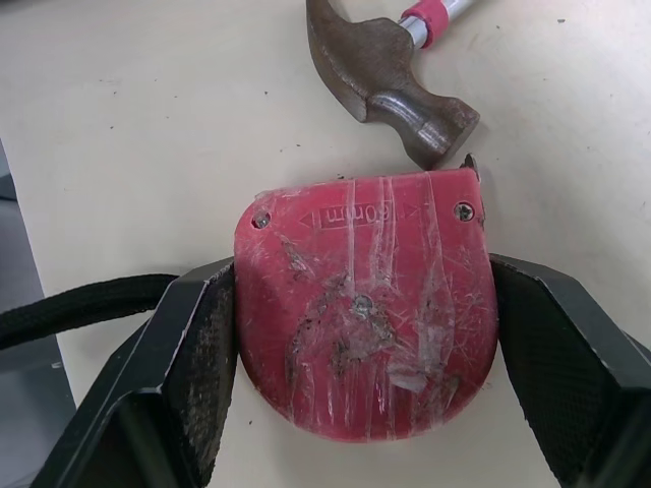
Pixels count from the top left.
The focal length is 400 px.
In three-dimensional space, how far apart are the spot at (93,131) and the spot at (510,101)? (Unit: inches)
It's about 5.1 inches.
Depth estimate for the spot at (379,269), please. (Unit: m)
Somewhere near 0.085 meters.
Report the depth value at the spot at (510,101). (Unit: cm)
11.8 centimeters or so.
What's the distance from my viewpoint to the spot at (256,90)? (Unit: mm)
125 millimeters.
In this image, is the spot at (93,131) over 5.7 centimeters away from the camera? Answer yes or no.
yes
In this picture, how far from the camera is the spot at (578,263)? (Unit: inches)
Maybe 4.1 inches.
